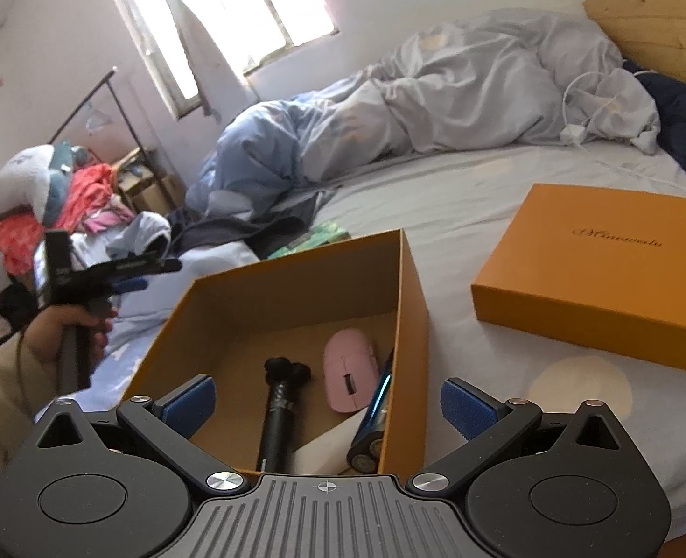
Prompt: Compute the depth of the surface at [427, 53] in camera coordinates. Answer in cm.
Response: ~90.0 centimeters

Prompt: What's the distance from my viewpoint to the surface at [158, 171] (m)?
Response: ~1.545 meters

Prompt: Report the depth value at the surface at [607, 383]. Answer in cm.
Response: ~22.5 centimeters

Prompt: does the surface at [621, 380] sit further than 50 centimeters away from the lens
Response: No

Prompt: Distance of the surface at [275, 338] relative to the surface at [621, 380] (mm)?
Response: ~403 millimeters

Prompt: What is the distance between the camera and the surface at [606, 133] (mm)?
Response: ~579 millimeters

